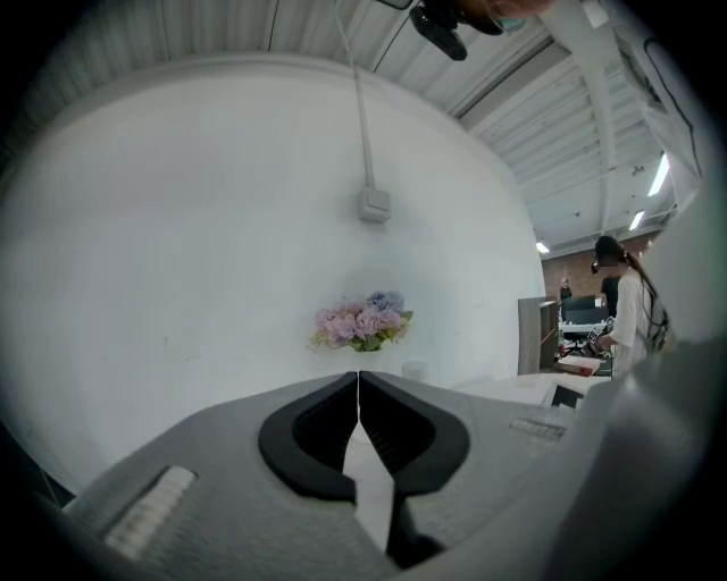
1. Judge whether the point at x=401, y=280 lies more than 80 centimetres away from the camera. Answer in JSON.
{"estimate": false}
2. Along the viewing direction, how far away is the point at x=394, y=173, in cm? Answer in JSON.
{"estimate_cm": 55}
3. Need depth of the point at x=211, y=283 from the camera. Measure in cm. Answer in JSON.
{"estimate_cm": 30}
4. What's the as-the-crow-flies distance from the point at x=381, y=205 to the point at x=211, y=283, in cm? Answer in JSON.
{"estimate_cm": 46}
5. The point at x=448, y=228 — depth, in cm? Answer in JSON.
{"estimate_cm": 63}
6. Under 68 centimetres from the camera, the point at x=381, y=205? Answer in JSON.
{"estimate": true}
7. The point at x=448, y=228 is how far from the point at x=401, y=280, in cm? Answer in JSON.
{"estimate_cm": 34}
